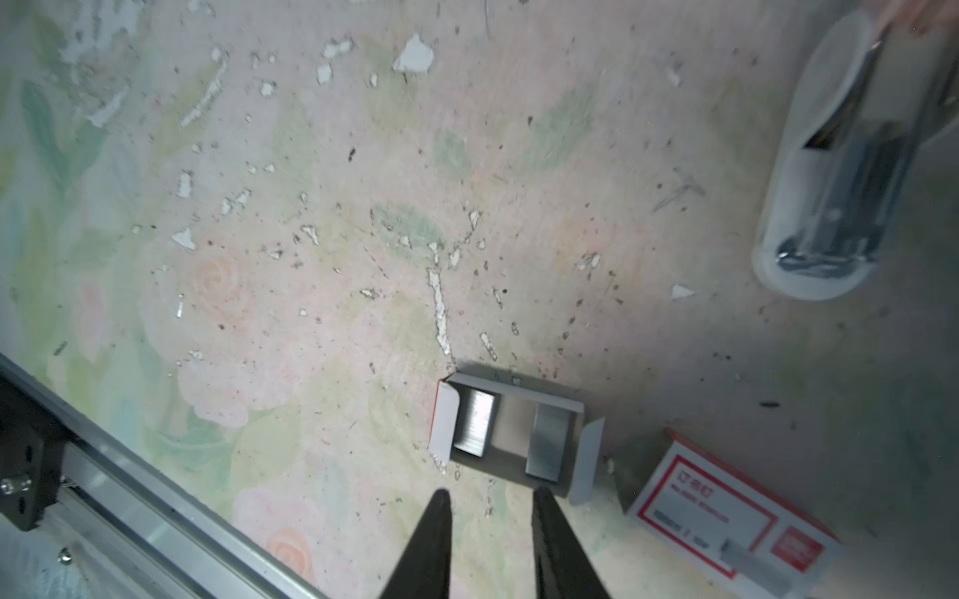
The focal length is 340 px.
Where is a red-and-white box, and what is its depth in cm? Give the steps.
Location: (757, 545)
Edge pixels: (704, 572), (758, 484)
Span in the image = √((758 − 704)² + (572 − 484)²) = 103 px
Physical span ≈ 3.1 cm
Distance = focal length × physical span / span in the image = 340 × 3.1 / 103 = 10.2 cm
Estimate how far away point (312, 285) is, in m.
0.15
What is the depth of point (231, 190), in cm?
15.9
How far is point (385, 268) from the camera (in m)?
0.14
